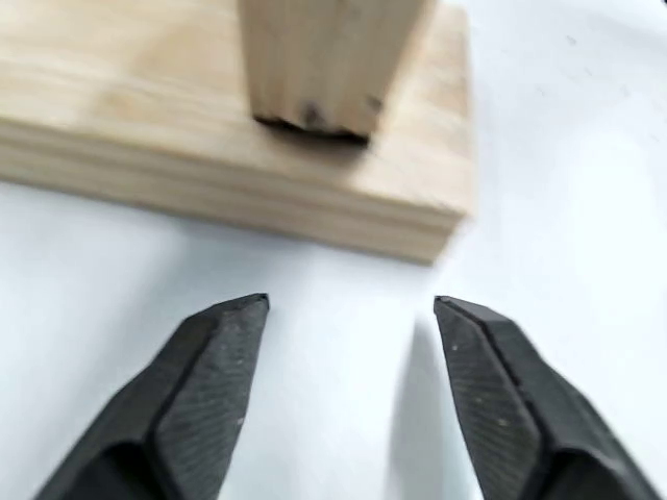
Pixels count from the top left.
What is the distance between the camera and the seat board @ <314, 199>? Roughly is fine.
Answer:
Roughly 0.10 metres.
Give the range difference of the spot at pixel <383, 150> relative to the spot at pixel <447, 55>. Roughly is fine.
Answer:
Roughly -0.04 metres.
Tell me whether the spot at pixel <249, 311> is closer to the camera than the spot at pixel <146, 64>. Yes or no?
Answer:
Yes.
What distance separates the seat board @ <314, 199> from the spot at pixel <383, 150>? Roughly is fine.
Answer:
Roughly 0.03 metres.
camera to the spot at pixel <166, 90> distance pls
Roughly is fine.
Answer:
Roughly 0.11 metres.
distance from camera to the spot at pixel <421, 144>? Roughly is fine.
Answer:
Roughly 0.11 metres.
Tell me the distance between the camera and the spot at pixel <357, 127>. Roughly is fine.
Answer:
Roughly 0.10 metres.
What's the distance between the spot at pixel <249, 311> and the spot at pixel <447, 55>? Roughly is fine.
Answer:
Roughly 0.15 metres.
